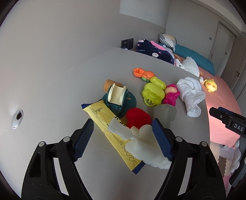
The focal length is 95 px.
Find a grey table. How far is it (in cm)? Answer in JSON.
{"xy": [61, 95], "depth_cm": 20.9}
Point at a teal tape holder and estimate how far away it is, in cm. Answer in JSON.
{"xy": [118, 98], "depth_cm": 16.7}
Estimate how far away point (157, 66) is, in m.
0.364
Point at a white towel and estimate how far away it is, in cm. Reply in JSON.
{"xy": [190, 94], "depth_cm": 20.1}
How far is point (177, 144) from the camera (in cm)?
6.3
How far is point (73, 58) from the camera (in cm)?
29.7
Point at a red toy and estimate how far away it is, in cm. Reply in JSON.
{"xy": [138, 118], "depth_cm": 15.9}
